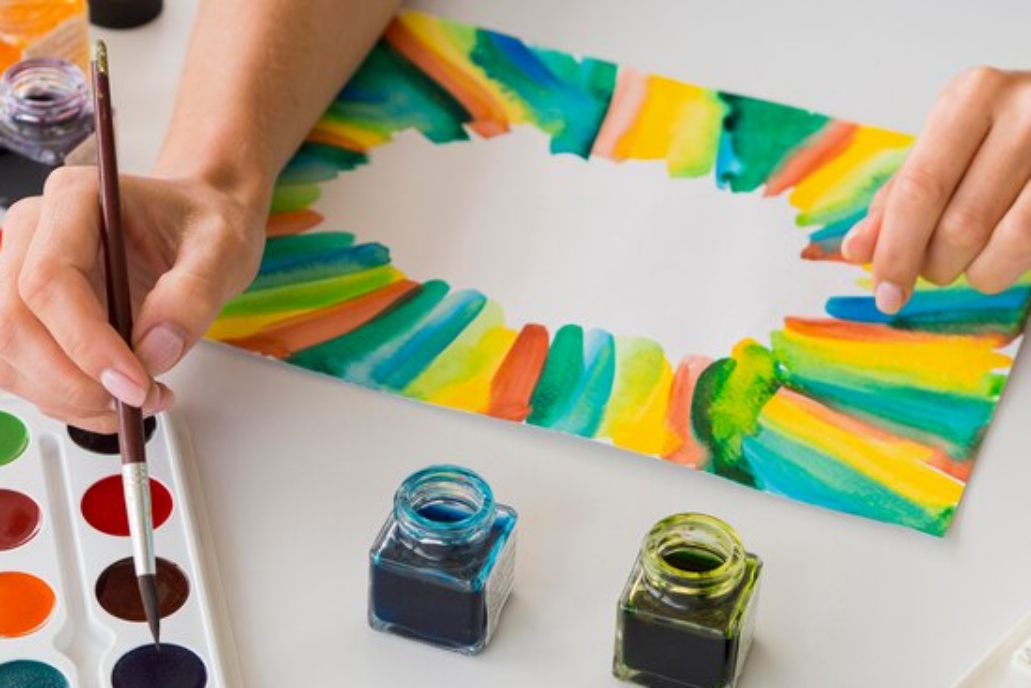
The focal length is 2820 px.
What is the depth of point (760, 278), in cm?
90.7
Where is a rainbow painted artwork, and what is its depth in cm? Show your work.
Location: (627, 272)
Endpoints: (289, 165), (998, 390)
Size in pixels = sqrt((998 - 289)^2 + (390 - 165)^2) = 744 px
Physical size ≈ 23.9 cm
Depth = focal length * physical size / size in pixels = 2820 * 23.9 / 744 = 90.6 cm
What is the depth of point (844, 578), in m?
0.814
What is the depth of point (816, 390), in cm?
86.6
